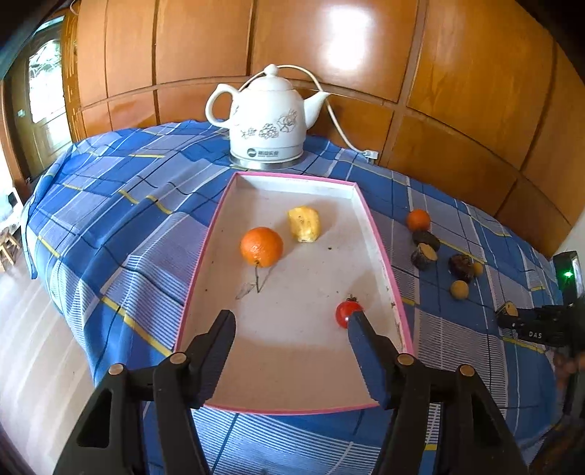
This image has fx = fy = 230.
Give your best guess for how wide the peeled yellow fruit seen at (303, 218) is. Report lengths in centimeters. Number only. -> 3.5
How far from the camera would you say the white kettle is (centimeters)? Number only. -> 33.0
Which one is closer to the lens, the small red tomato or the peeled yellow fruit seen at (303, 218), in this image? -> small red tomato
